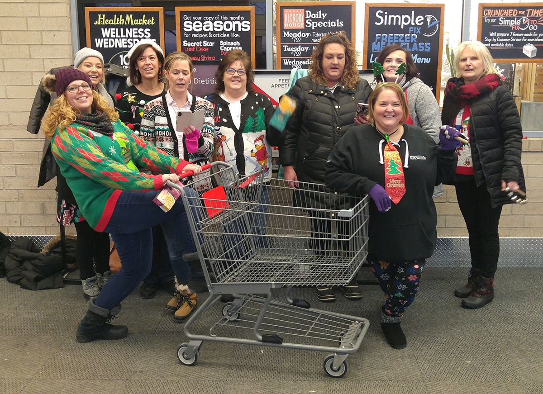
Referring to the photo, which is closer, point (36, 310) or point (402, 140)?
point (402, 140)

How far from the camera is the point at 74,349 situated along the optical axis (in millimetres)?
2943

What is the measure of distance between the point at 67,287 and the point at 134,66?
188 centimetres

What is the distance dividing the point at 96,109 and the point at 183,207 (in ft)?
2.62

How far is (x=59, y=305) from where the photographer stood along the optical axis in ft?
11.7

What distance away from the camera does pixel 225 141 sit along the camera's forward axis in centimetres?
342

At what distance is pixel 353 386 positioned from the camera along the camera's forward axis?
8.35 feet

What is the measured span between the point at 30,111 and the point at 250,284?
258 centimetres

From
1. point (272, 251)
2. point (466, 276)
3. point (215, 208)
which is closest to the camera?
point (215, 208)

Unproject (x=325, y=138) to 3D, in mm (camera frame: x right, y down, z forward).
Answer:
(384, -418, 3357)

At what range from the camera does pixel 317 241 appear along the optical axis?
298 cm

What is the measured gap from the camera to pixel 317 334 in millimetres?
3076

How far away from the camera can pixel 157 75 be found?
3.55 meters

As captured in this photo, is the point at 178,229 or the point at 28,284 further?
the point at 28,284

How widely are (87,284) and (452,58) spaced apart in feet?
11.6

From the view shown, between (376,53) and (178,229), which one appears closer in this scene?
(178,229)

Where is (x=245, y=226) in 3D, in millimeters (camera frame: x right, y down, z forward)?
(-149, 172, 2762)

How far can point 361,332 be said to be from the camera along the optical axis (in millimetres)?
2779

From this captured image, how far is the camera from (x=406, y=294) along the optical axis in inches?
114

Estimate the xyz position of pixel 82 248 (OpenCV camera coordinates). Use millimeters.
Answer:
(-1430, 386, 3566)

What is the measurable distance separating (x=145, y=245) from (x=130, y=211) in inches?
12.0

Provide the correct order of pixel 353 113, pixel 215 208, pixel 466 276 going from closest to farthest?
pixel 215 208
pixel 353 113
pixel 466 276

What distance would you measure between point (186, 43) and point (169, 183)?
6.86 ft
